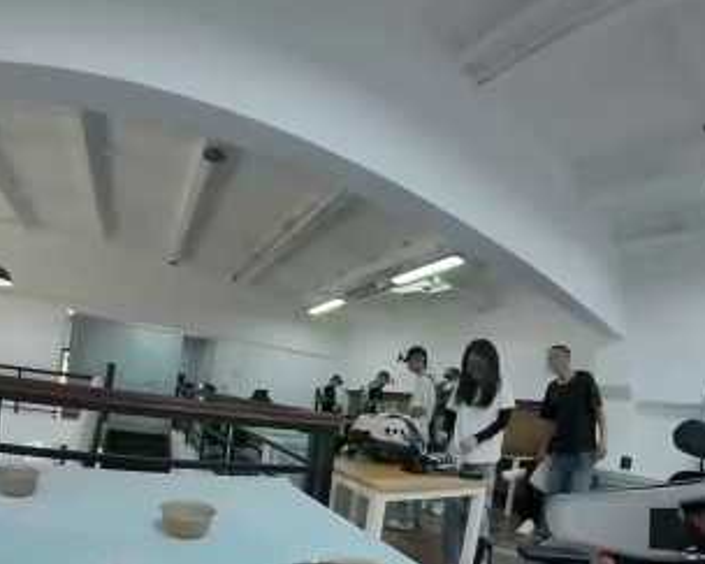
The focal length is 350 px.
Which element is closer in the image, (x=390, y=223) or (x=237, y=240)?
(x=390, y=223)

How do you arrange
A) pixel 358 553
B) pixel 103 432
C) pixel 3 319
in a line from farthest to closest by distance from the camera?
1. pixel 103 432
2. pixel 3 319
3. pixel 358 553

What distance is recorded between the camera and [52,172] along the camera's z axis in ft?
13.271

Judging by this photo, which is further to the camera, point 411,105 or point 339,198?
point 339,198

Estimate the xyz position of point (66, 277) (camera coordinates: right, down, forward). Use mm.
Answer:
(-4534, -366, 4761)

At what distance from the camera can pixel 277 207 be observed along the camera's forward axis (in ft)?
16.250

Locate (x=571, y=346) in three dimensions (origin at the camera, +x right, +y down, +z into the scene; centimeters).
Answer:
(272.9, 65.8, 405.1)

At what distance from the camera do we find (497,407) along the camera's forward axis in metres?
2.102

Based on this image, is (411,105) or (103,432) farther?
(103,432)

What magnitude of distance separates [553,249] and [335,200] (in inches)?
94.68

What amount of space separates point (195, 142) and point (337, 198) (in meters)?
1.717

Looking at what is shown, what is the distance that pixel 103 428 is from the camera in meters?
4.944

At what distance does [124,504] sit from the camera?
569 mm

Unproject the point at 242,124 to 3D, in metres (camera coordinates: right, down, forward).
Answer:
(-0.442, -0.685, 1.478)

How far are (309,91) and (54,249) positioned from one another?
5509mm

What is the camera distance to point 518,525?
3.017m

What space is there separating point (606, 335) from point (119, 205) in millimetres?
6771

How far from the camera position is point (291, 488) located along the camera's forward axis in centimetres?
96.5

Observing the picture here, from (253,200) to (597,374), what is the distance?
188.44 inches

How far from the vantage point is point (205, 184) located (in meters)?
4.444

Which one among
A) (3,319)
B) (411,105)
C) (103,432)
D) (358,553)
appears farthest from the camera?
(103,432)

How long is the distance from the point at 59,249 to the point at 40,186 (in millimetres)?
1092

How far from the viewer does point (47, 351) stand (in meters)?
4.322
